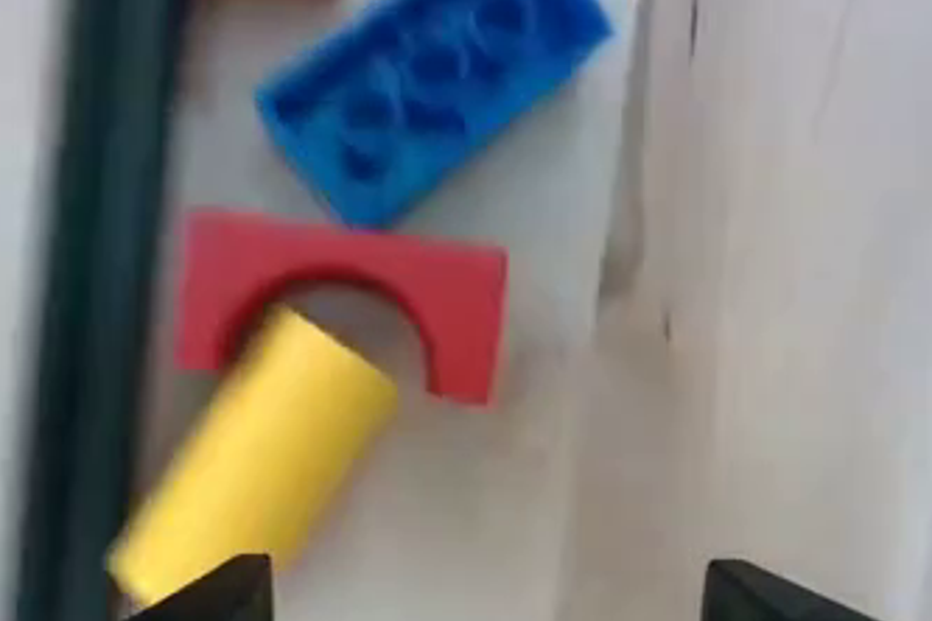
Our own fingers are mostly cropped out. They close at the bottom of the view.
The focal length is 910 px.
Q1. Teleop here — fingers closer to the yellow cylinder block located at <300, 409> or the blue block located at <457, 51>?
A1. yellow cylinder block

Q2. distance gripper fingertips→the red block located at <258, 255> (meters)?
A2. 0.080

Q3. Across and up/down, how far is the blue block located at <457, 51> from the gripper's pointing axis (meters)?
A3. left 0.001, up 0.065

